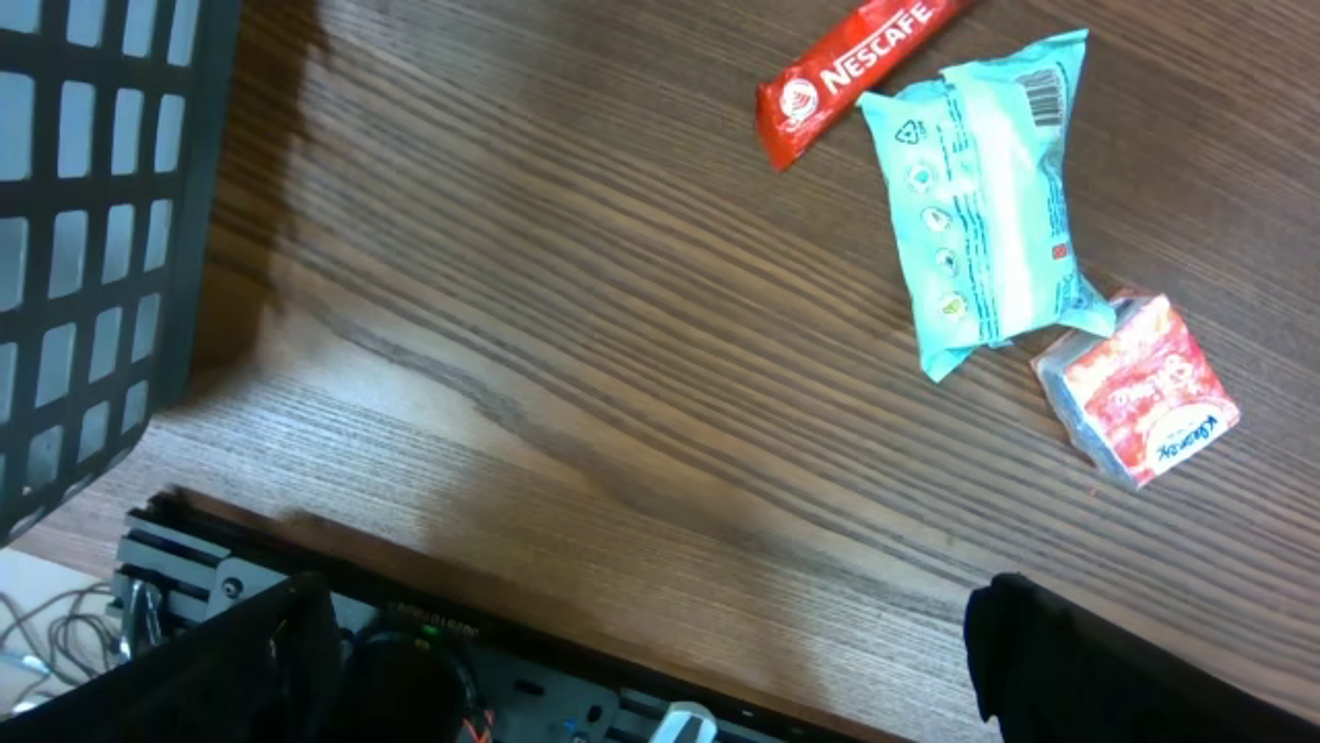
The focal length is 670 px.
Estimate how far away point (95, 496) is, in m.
0.330
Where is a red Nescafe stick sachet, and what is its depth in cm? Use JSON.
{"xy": [821, 83], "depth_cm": 26.6}
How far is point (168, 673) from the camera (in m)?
0.065
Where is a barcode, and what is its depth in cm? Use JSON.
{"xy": [1042, 83], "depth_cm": 24.5}
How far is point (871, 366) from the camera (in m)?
0.309
